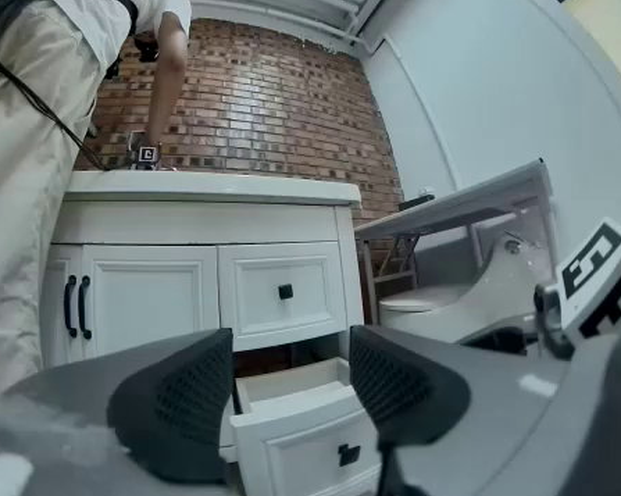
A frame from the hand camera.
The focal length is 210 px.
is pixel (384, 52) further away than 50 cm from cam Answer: yes
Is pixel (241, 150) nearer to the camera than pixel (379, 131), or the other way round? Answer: pixel (241, 150)
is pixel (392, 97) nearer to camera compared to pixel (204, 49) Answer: no
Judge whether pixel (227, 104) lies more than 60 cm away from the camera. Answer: yes
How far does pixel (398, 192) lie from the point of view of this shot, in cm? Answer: 124 cm
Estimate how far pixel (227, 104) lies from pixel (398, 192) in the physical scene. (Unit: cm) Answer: 111 cm
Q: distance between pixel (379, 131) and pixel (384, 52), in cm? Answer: 66 cm
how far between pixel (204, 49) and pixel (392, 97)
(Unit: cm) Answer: 127 cm
